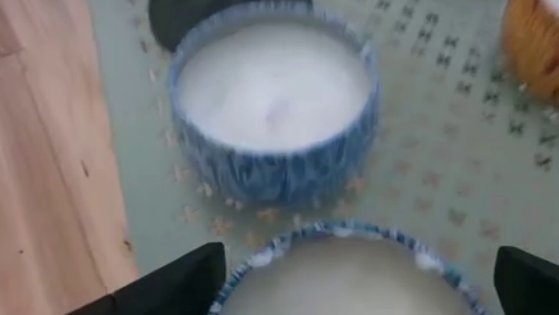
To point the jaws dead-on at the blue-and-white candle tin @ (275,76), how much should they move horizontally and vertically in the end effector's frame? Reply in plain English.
It's 2.5 centimeters to the left and 4.4 centimeters up.
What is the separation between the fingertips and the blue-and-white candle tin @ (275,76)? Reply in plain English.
Distance is 6.2 centimeters.
